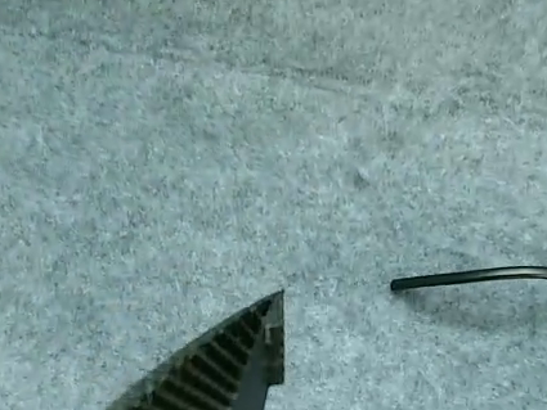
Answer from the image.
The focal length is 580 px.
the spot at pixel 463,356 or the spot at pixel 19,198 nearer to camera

The spot at pixel 463,356.

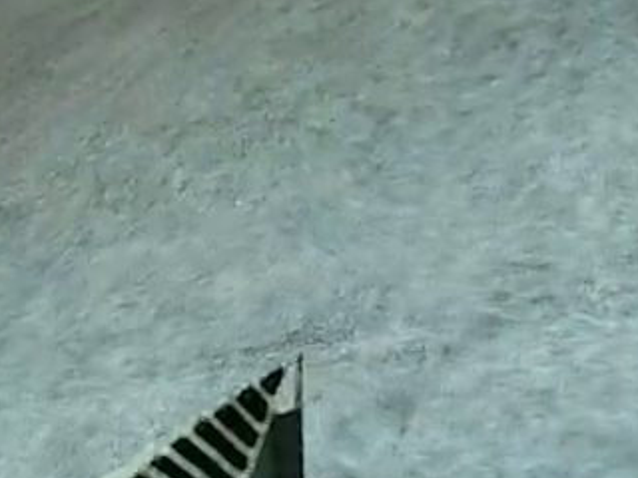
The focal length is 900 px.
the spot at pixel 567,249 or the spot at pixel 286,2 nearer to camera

The spot at pixel 567,249.

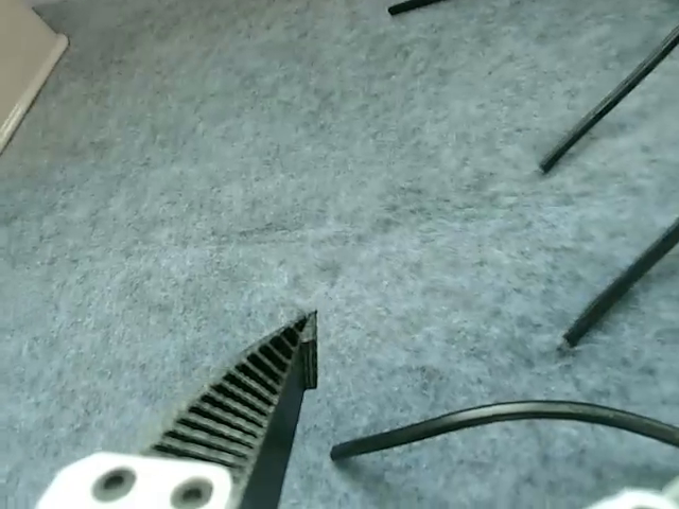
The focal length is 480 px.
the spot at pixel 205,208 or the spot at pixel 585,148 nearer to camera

The spot at pixel 585,148.

